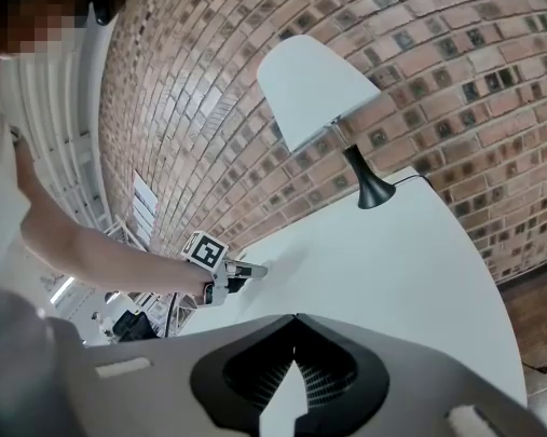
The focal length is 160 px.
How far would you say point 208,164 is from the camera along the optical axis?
67.1 cm

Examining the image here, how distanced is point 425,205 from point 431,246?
3.92 inches

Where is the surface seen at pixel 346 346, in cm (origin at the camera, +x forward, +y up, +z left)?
(5.5, -5.7, -3.2)

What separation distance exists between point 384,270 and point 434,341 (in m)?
0.110

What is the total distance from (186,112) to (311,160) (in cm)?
54.0

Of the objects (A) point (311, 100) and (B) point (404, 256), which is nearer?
(B) point (404, 256)

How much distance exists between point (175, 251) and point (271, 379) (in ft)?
5.507

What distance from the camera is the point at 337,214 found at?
42.4 cm

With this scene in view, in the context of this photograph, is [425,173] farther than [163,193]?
No

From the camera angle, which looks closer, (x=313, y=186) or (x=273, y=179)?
(x=313, y=186)

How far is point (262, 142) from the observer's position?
1.698 ft

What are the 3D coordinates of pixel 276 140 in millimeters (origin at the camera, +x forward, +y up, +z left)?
(493, 243, -6)

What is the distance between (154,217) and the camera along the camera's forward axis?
124.4 cm

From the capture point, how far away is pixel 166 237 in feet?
4.453

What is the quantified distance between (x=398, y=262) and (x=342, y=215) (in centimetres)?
23.7

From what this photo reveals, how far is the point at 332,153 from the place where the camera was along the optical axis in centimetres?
43.7

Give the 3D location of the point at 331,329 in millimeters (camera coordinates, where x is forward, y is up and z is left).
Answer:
(73, -60, -31)

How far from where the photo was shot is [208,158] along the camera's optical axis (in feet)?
2.138

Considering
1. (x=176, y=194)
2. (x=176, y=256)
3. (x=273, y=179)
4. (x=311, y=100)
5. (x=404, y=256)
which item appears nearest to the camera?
(x=404, y=256)

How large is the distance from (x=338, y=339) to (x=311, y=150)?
484mm

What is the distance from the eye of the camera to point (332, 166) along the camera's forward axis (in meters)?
0.457

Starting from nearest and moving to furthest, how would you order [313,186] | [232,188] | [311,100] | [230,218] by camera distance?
[311,100], [313,186], [232,188], [230,218]

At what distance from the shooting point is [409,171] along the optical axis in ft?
1.074
